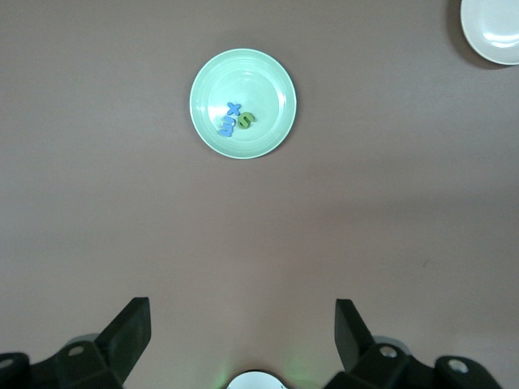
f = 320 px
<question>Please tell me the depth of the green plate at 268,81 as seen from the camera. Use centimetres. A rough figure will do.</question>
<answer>59 centimetres.</answer>
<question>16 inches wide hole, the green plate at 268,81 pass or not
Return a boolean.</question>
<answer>True</answer>
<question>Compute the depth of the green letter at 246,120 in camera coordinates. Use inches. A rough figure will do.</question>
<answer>24 inches.</answer>
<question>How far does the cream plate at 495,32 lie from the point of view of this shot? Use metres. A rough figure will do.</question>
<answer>0.56 metres.</answer>
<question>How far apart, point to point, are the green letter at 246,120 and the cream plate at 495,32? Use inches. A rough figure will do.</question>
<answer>19 inches.</answer>
